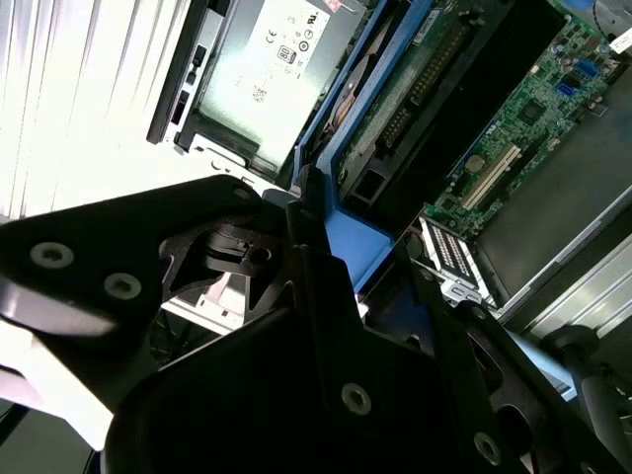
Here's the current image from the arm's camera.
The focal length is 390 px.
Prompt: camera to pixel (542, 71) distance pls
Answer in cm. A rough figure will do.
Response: approximately 39 centimetres

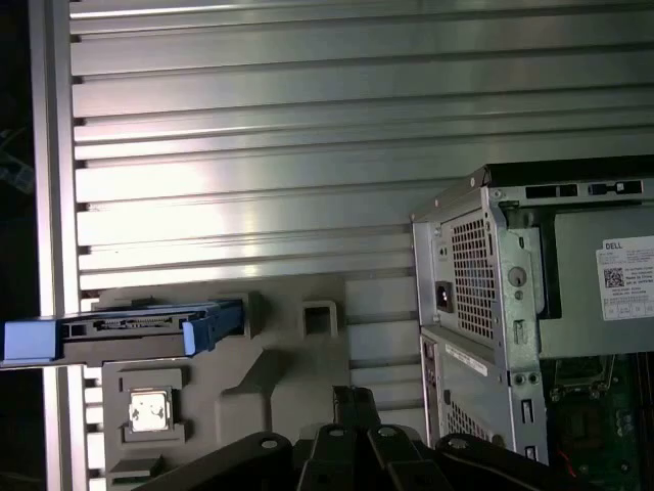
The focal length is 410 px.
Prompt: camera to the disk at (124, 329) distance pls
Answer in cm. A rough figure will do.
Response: approximately 21 centimetres

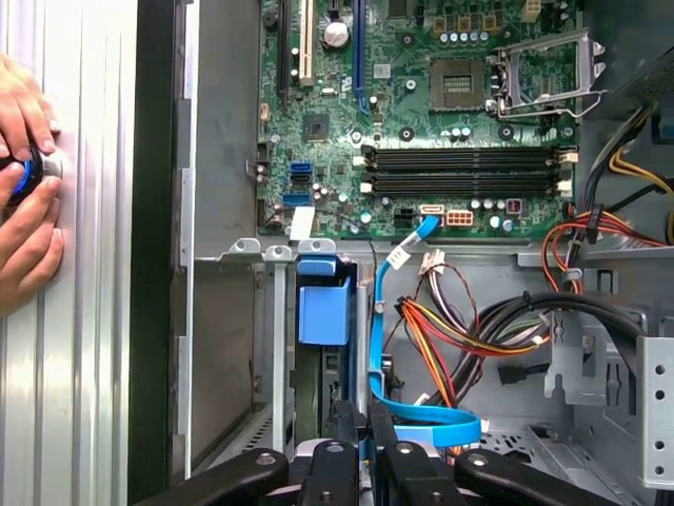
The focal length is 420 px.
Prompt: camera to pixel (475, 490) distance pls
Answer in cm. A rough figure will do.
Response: approximately 10 centimetres

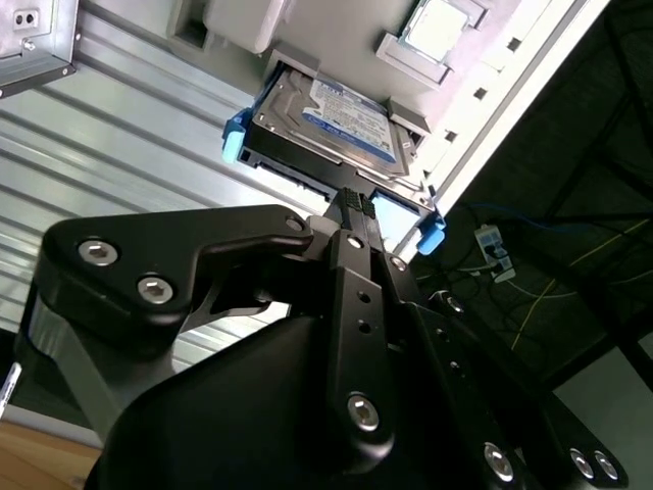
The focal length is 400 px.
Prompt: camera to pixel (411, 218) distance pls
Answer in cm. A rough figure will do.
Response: approximately 20 centimetres

